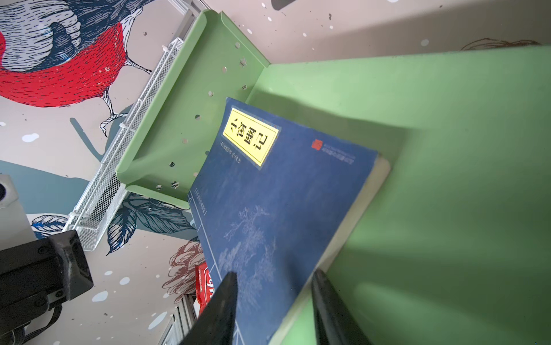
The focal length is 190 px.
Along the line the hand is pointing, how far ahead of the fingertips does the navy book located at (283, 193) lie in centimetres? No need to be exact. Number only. 4
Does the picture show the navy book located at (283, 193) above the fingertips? yes
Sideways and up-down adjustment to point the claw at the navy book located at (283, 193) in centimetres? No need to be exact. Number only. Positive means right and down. (1, -2)
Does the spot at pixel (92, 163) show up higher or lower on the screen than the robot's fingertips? higher
